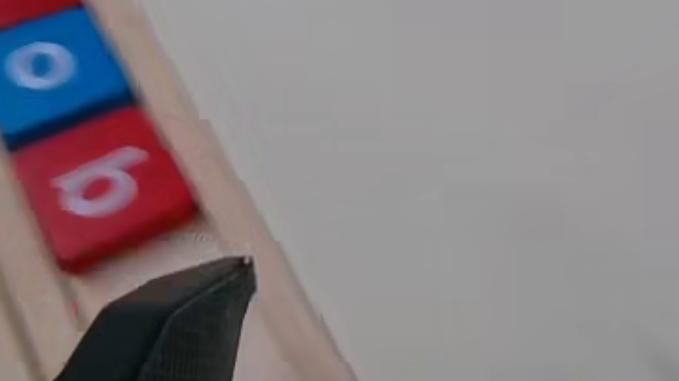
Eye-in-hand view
- What does the red block near (103, 182) measure across?
- 3.2 cm
- Q: distance between the blue block near (48, 72) and the red block near (103, 182)?
- 3.5 cm
- distance from camera to the red block near (103, 182)?
- 17.2 cm
